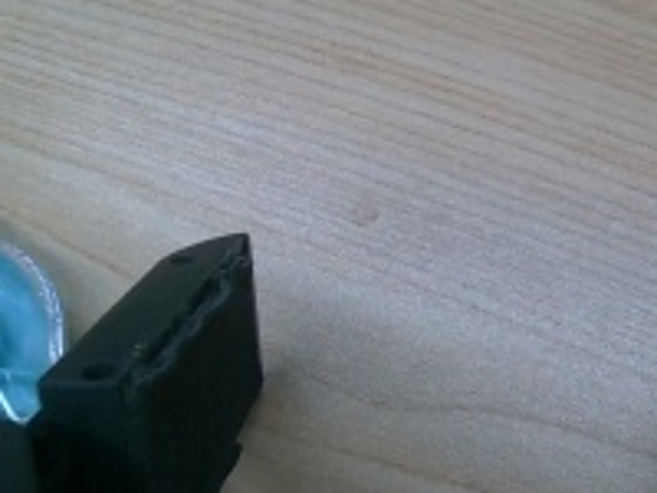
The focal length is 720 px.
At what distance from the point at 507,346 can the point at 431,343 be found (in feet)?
0.04

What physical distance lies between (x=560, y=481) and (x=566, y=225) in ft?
0.13

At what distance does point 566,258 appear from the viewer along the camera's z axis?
0.11 meters

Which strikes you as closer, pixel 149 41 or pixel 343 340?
pixel 343 340

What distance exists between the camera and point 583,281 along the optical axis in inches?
4.25

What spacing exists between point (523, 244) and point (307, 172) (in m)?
0.04

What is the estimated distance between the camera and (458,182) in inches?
4.71

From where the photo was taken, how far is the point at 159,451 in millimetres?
67

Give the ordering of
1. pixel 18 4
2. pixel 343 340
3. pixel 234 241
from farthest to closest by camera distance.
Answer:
pixel 18 4
pixel 343 340
pixel 234 241

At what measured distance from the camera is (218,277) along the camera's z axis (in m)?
0.08

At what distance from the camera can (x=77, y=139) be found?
0.14 m

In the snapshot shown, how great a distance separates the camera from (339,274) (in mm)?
115

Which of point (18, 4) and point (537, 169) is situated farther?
point (18, 4)

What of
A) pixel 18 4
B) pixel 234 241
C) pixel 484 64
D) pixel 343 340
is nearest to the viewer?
pixel 234 241

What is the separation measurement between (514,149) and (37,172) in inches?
3.25

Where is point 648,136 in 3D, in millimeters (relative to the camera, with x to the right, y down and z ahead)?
(56, -19, 118)

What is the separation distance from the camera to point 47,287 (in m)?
0.11

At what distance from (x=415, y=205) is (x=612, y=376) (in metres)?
0.04

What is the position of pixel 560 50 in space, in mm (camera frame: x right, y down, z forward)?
(44, -37, 130)

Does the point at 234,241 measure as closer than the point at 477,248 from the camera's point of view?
Yes

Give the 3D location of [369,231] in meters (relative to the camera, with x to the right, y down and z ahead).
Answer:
(0.007, -0.002, 0.118)

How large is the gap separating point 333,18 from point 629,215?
69 mm

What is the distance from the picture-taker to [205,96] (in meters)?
0.14
